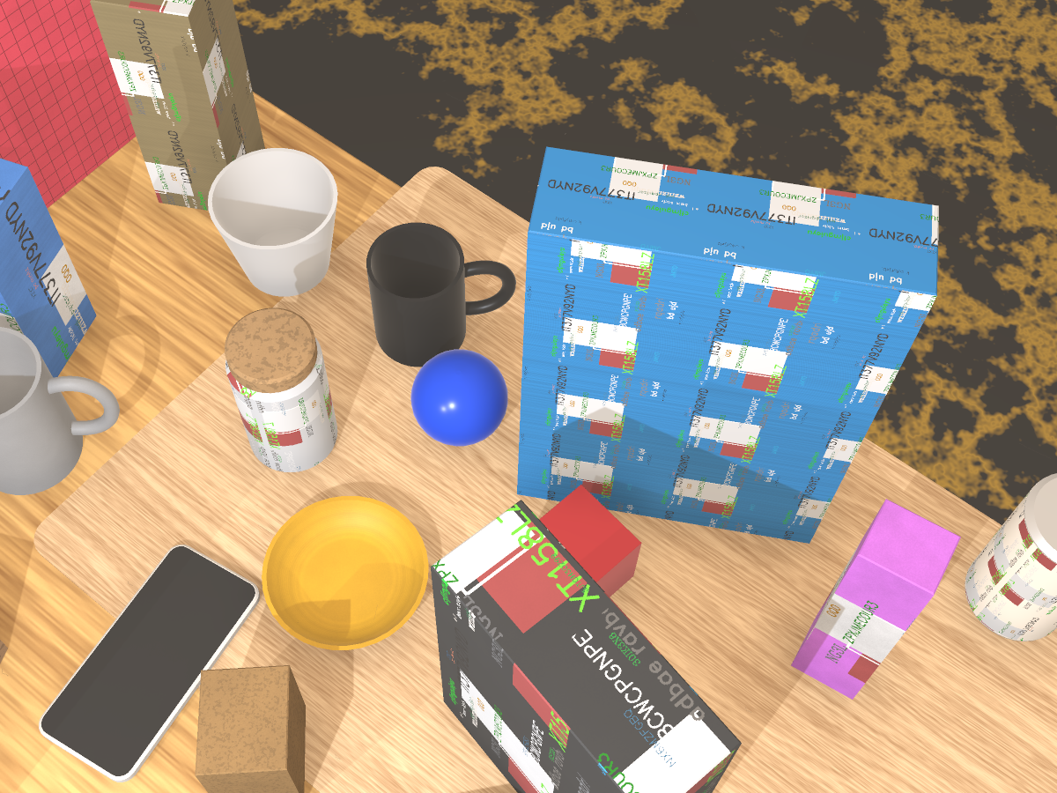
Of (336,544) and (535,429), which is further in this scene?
(336,544)

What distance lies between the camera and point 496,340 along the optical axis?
0.974 meters

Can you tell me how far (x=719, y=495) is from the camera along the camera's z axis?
0.860 meters

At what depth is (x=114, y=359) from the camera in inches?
37.77

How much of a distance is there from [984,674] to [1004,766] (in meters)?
0.059

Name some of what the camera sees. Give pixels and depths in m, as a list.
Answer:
- cup (277, 215): 1.005 m

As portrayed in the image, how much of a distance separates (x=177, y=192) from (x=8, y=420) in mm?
261

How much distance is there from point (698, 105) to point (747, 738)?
1.275m

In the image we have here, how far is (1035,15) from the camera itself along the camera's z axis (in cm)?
203.8

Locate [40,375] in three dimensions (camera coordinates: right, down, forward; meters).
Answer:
(-0.309, -0.013, 0.837)

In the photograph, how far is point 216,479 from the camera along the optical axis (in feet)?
2.990

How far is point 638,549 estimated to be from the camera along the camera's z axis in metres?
0.841

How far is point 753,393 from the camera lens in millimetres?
747

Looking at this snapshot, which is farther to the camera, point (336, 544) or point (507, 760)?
point (336, 544)

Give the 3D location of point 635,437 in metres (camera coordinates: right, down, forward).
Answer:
(0.066, 0.025, 0.813)

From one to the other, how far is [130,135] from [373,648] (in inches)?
21.52

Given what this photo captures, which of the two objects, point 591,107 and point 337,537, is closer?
point 337,537

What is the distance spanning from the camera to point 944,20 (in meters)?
2.027
